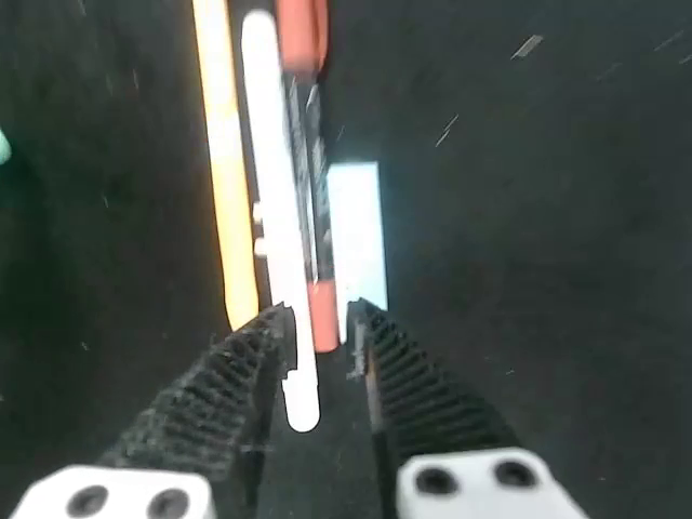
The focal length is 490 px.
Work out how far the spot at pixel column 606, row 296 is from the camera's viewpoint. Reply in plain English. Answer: The camera sees the spot at pixel column 606, row 296 at a depth of 0.194 m.
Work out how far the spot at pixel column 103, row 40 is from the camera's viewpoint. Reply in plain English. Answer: The camera sees the spot at pixel column 103, row 40 at a depth of 0.168 m.
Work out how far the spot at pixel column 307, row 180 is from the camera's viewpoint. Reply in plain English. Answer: The camera sees the spot at pixel column 307, row 180 at a depth of 0.173 m.
